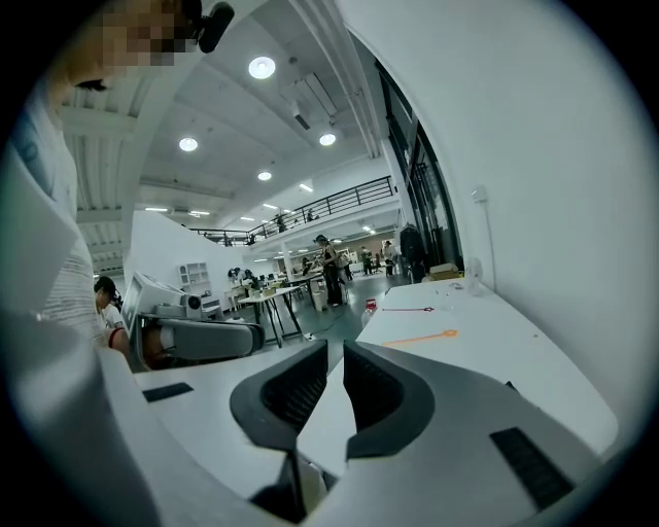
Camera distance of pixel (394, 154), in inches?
About 156.2 in
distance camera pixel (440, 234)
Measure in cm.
About 242.0 cm
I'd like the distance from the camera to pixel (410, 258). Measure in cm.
About 350.9 cm
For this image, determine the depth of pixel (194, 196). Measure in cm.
About 463.9 cm
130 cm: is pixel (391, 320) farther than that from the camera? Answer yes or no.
No
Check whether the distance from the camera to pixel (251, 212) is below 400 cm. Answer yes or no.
No
